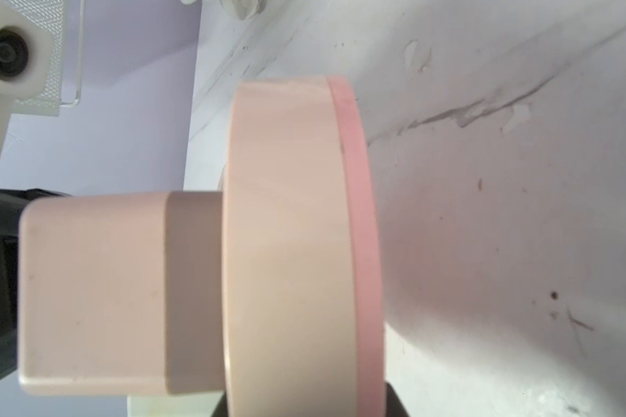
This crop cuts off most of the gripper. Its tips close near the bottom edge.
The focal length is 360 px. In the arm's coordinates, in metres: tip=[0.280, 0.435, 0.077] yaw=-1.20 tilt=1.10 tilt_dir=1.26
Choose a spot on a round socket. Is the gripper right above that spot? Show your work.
Round socket: at (298, 274)
Spot straight below the gripper: (454, 366)
Gap right in the image ≈ 0.027 m (as if seen from straight overhead; perspective puts the point's pixel left of the landing spot)
Gap up in the image ≈ 0.034 m
Image right, in the arm's axes = (cos(yaw), sin(yaw)) = (cos(-1.20), sin(-1.20)) = (0.362, -0.932)
Image up, in the arm's axes = (-sin(yaw), cos(yaw)) = (0.932, 0.362)
Move = gap right × image right + gap up × image up = 0.027 × (0.362, -0.932) + 0.034 × (0.932, 0.362) = (0.041, -0.013) m
Goal = tip + move = (0.280, 0.435) + (0.041, -0.013) = (0.321, 0.422) m
Length of the move = √(0.041² + (-0.013)²) = 0.043 m
Lined up (within 0.02 m)? 0.043 ≥ 0.02, so no
